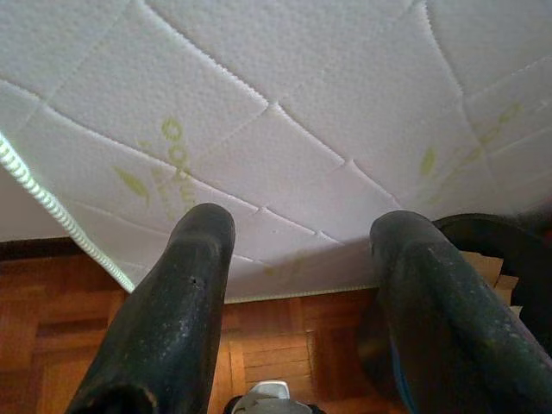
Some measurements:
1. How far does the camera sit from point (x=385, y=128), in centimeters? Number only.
29.2
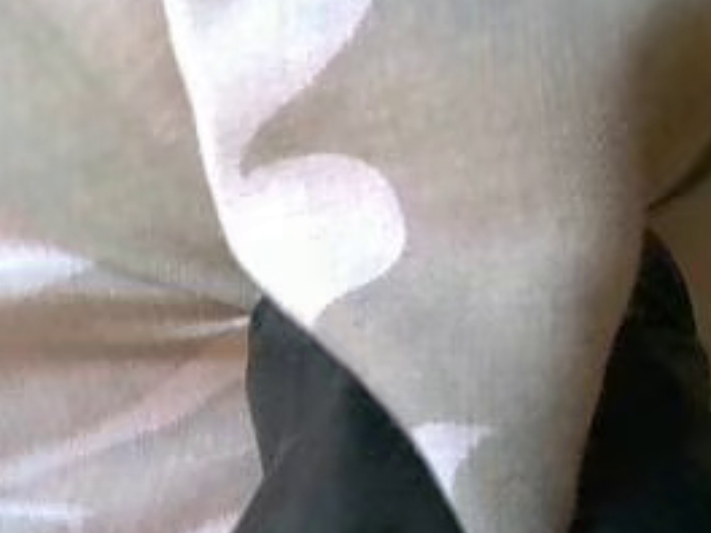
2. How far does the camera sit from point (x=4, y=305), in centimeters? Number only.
10.2
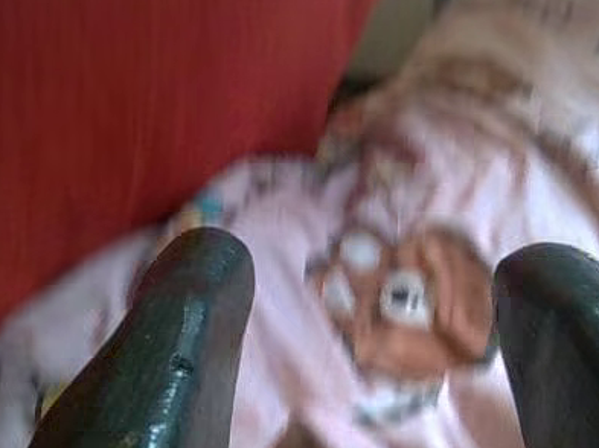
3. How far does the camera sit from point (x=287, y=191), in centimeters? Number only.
68.2
